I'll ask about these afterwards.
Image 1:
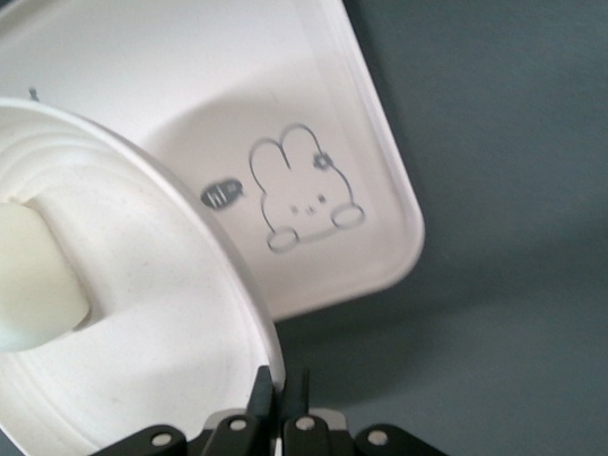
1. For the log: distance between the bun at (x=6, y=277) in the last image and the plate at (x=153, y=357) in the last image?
Taking depth into account, the bun at (x=6, y=277) in the last image and the plate at (x=153, y=357) in the last image are 67 mm apart.
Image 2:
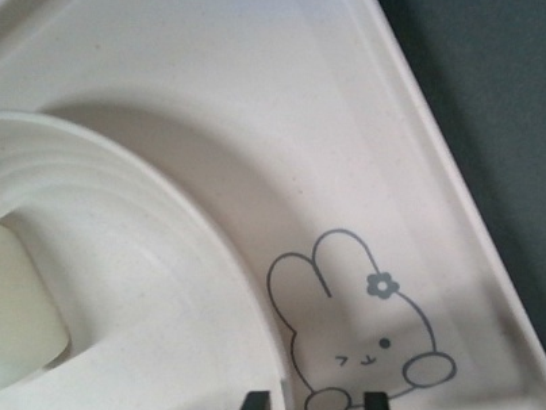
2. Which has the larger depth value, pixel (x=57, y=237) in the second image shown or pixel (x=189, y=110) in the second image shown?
Seen from the camera, of pixel (x=57, y=237) in the second image shown and pixel (x=189, y=110) in the second image shown the further one is pixel (x=57, y=237) in the second image shown.
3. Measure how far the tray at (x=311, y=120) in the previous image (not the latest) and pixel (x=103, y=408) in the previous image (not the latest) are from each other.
The estimated distance from pixel (x=103, y=408) in the previous image (not the latest) to the tray at (x=311, y=120) in the previous image (not the latest) is 179 mm.
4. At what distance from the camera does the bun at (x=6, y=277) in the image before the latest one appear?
The distance from the camera to the bun at (x=6, y=277) in the image before the latest one is 171 mm.
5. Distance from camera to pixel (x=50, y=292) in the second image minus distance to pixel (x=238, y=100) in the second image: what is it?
Taking pixel (x=238, y=100) in the second image as the reference, pixel (x=50, y=292) in the second image is farther away by 46 mm.
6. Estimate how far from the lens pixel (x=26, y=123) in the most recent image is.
In camera coordinates, pixel (x=26, y=123) in the most recent image has a depth of 198 mm.
